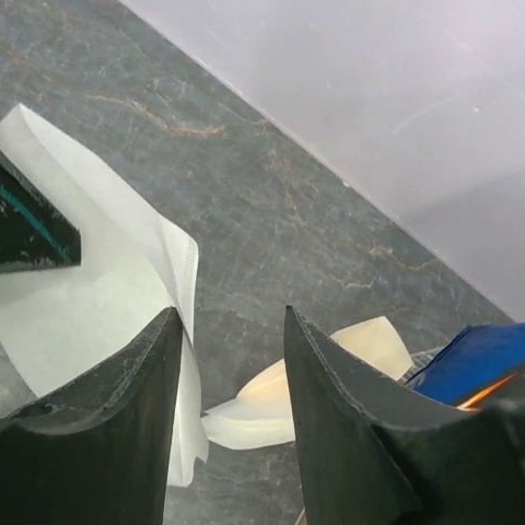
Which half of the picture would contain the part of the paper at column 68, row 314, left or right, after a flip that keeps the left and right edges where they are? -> left
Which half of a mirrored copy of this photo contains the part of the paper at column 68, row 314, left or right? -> right
